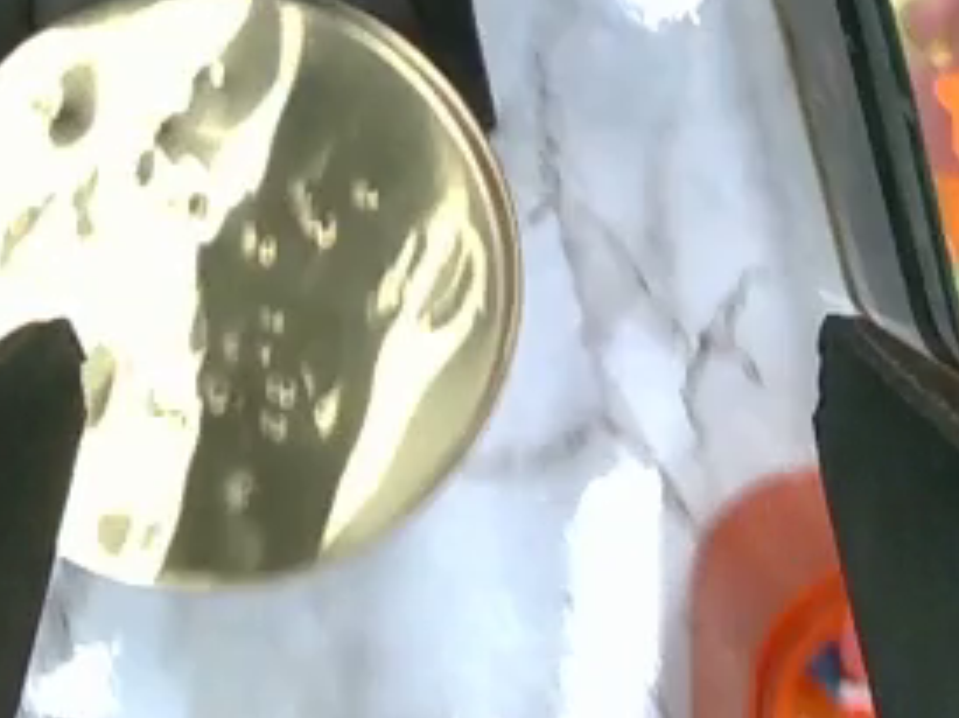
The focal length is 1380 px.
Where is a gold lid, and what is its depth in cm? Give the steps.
Location: (229, 180)
Opposite edges: (32, 36), (409, 514)
Size in the image = sqrt((409 - 32)**2 + (514 - 36)**2) = 609 px
Actual size ~ 8.1 cm
Depth = focal length * actual size / size in the image = 1380 * 8.1 / 609 = 18.4 cm
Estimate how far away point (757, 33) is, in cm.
25.1
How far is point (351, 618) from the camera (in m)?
0.253
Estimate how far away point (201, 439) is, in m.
0.183
